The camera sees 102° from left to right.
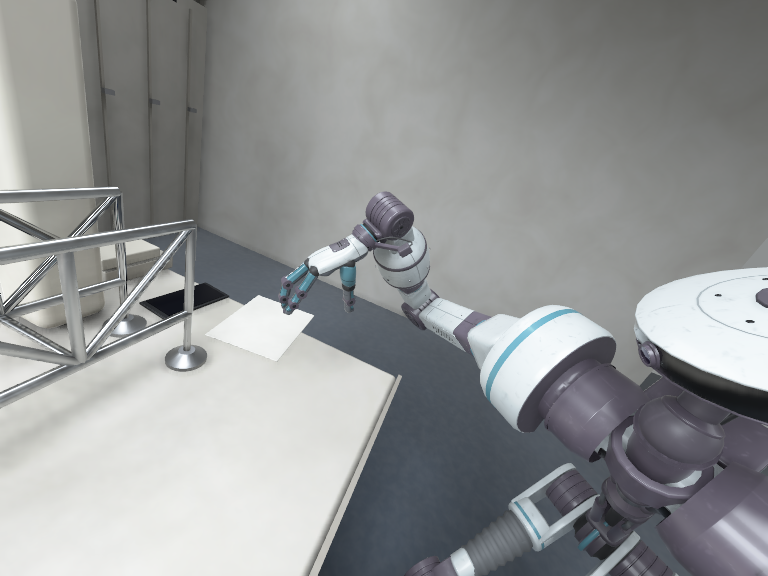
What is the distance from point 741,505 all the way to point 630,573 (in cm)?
51.1

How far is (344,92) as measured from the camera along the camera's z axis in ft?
7.873

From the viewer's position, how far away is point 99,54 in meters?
1.909

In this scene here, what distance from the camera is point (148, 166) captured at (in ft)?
8.206

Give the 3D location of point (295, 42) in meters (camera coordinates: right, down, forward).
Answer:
(-0.682, -1.892, 2.388)

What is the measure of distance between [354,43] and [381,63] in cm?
25.1

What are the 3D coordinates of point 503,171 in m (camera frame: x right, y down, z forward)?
(0.868, -0.846, 2.251)

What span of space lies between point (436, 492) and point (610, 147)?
91.22 inches

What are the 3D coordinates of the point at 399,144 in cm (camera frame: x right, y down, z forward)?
(12.0, -111.3, 240.4)

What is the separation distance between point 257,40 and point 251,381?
112.48 inches

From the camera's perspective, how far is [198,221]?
10.645 ft

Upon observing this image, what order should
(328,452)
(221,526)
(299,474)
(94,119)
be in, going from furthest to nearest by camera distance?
1. (94,119)
2. (328,452)
3. (299,474)
4. (221,526)

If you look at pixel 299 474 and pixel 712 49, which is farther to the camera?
pixel 712 49

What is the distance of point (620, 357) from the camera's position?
2429 millimetres

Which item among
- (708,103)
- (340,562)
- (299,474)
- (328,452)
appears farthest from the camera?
(708,103)

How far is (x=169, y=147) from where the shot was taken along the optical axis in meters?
2.599

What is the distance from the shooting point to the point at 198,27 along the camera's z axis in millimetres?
2437

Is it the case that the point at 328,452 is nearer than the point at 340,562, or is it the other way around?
the point at 328,452

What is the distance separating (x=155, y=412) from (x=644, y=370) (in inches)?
121.33

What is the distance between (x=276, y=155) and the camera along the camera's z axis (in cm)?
274.0

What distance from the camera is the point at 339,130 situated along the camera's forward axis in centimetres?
250.5

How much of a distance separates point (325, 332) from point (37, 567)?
1896mm

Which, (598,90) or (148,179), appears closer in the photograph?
(598,90)
